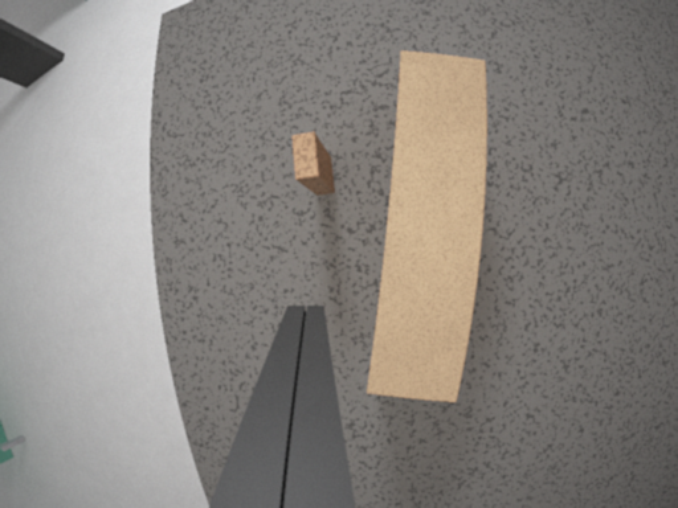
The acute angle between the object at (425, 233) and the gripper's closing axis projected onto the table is 84°.
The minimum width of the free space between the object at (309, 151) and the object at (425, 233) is 4.4cm.
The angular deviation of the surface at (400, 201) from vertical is 90°.
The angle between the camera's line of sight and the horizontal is 81°.
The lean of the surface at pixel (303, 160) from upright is 90°.
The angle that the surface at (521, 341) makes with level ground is 0°.
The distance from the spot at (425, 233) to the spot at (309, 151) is 8.6cm.
